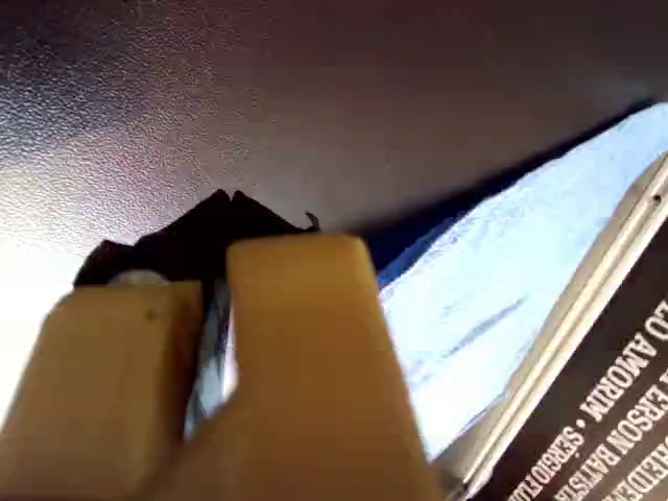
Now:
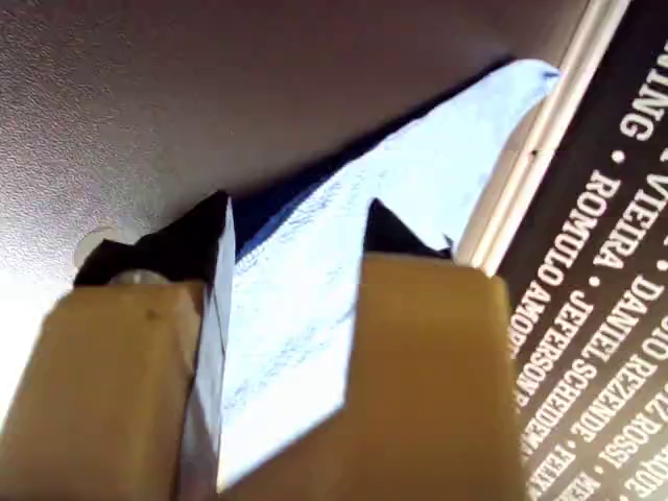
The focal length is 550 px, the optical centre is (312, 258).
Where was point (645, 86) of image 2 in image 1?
out of view
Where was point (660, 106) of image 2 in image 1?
out of view
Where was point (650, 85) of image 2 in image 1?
out of view
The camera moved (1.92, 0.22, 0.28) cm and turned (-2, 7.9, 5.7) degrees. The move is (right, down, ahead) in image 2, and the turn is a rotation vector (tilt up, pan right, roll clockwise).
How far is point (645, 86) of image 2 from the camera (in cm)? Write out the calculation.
Same point in image 1: out of view, so can't triangulate
Depth by eye ≈ 47.3 cm
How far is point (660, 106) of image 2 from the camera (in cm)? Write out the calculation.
Same point in image 1: out of view, so can't triangulate
Depth by eye ≈ 47.5 cm
